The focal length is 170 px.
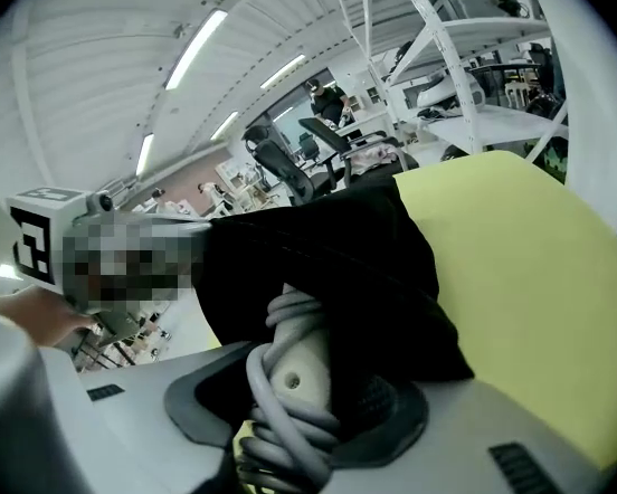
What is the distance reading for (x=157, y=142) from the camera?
2.707m

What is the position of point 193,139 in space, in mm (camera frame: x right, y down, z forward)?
(-3375, -3345, 4026)

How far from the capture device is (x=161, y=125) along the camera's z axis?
2.344m

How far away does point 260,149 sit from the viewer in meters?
1.218

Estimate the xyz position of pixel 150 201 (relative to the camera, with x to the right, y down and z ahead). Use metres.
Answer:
(-3.907, -1.218, 3.173)

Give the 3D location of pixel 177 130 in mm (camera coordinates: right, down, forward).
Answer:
(-3069, -2892, 2964)

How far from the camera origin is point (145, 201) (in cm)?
310.1

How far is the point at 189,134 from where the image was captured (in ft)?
11.880

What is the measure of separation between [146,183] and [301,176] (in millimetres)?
4850

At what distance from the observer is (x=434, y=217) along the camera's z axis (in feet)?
0.735

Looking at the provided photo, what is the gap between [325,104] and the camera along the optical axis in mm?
2083

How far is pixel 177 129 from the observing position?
292.2 cm

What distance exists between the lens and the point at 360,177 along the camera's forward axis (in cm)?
115.1

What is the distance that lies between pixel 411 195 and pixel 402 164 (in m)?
0.830
